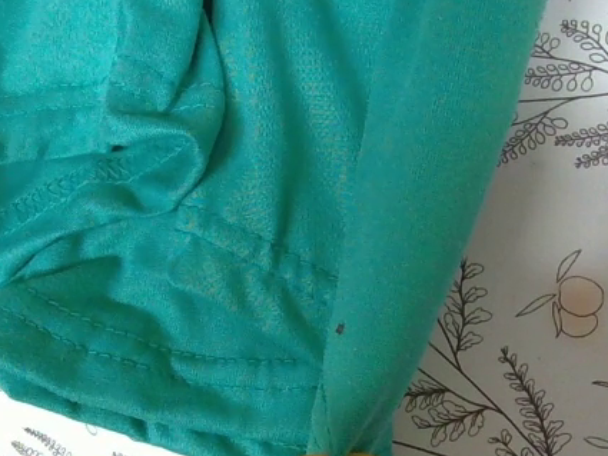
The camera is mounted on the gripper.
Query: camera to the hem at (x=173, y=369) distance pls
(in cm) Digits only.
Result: 13.5
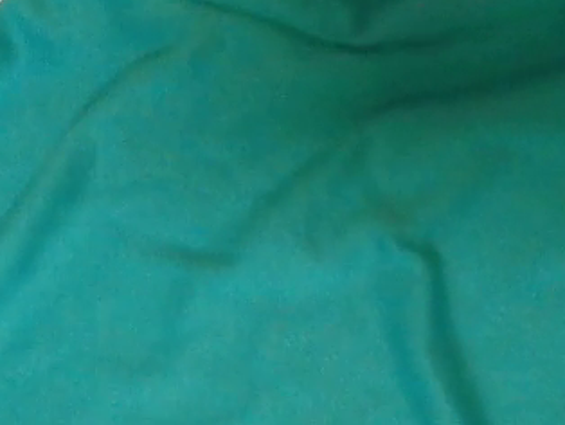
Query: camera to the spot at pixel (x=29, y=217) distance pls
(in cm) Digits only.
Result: 19.8
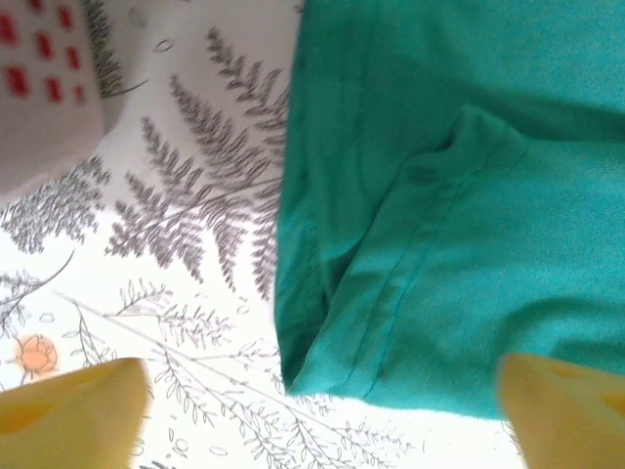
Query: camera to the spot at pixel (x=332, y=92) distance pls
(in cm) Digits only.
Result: 11.8
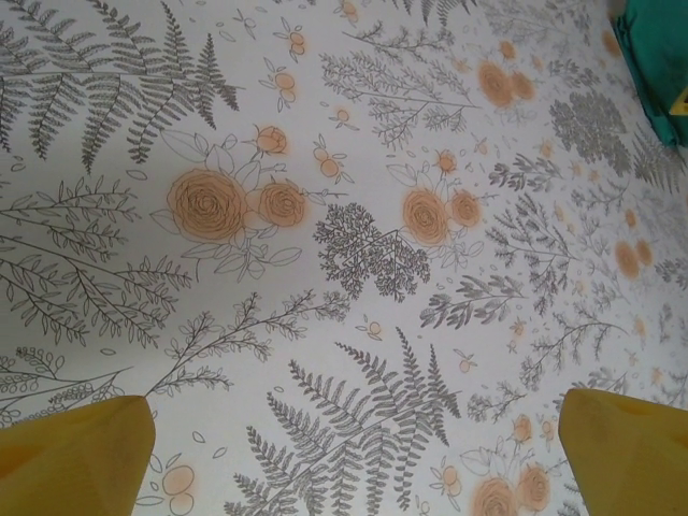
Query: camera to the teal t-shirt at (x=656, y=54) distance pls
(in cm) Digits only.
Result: 53.9
